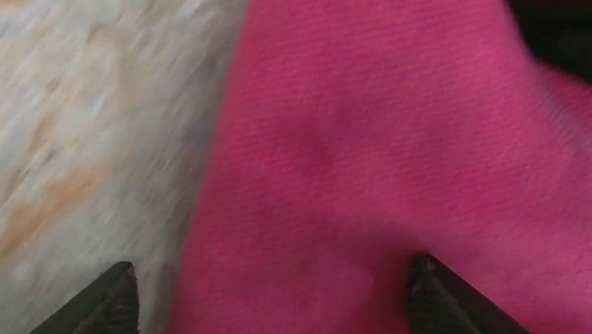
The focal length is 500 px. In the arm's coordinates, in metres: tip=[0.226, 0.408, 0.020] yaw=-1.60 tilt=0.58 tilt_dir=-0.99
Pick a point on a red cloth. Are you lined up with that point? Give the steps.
Red cloth: pixel (393, 126)
Going straight down, the gripper lands at: (271, 285)
Error right in the image ≈ 0.023 m
Error up in the image ≈ 0.031 m
Image right, in the arm's axes = (cos(yaw), sin(yaw)) = (cos(-1.60), sin(-1.60)) = (-0.029, -1.000)
Image up, in the arm's axes = (-sin(yaw), cos(yaw)) = (1.000, -0.029)
Move = error right × image right + error up × image up = 0.023 × (-0.029, -1.000) + 0.031 × (1.000, -0.029) = (0.030, -0.024) m
Target = tip + move = (0.226, 0.408) + (0.030, -0.024) = (0.256, 0.384) m
Length of the move = √(0.030² + (-0.024)²) = 0.038 m
Lined up (within 0.02 m)? 0.038 ≥ 0.02, so no
